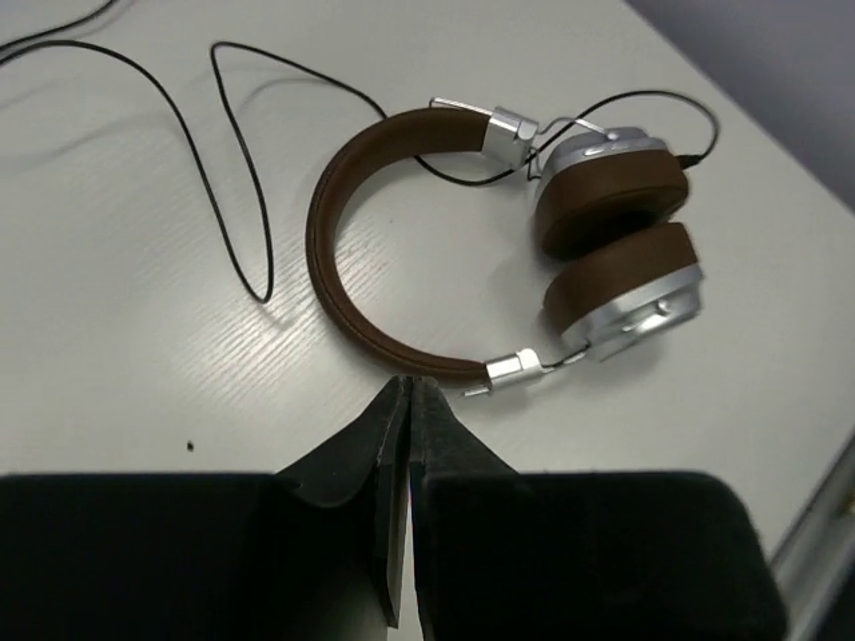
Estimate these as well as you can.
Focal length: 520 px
Which sideways nudge to the headphones is the risky one with the brown headband nearby, right or left from the camera's view?
Answer:
left
Which way, left or right, is the correct direction to pan the camera to centre the headphones?
Answer:
right
